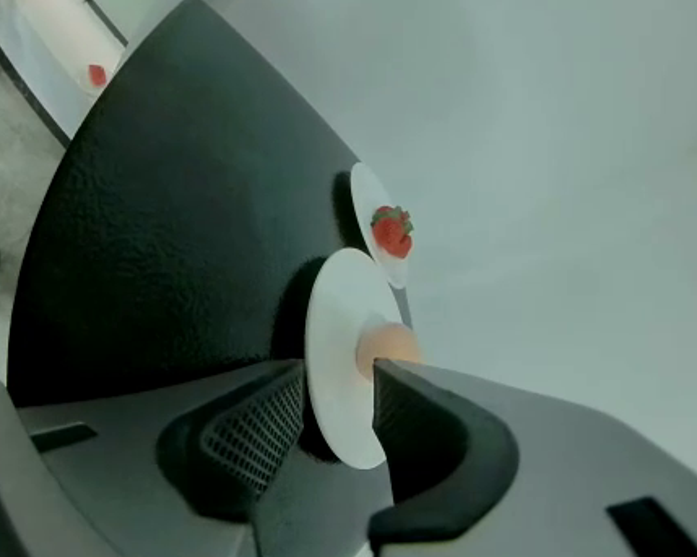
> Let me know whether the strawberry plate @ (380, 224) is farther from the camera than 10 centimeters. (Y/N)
Y.
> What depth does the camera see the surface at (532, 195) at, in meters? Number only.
0.593
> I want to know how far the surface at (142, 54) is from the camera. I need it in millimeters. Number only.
62
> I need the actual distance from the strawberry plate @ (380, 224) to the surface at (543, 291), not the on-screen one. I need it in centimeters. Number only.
55.8
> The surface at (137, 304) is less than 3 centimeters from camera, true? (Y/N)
N.
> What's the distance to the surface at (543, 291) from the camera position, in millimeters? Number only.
542
